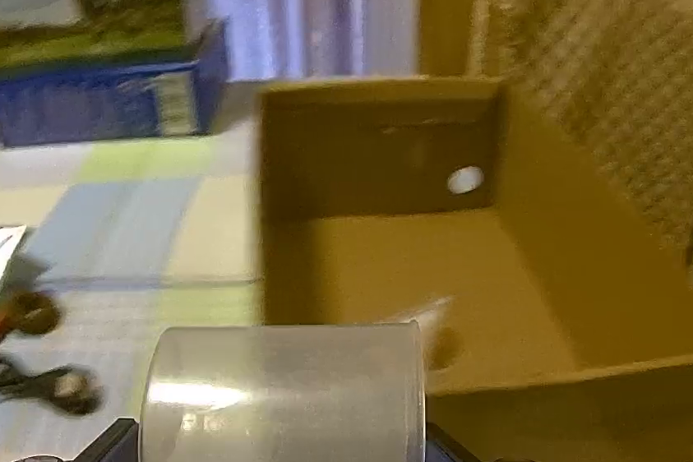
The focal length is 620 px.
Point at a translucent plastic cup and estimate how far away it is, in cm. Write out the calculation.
Position in the image: (286, 417)
Opposite edges: (141, 409), (425, 418)
Span in the image = sqrt((425 - 141)^2 + (418 - 409)^2) = 284 px
Physical span: about 6.2 cm
Depth = focal length * physical span / span in the image = 620 * 6.2 / 284 = 13.5 cm
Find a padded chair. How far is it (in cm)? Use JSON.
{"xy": [607, 70], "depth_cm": 72.9}
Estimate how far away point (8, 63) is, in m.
0.65
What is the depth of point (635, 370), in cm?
21.0
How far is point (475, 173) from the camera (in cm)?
52.3
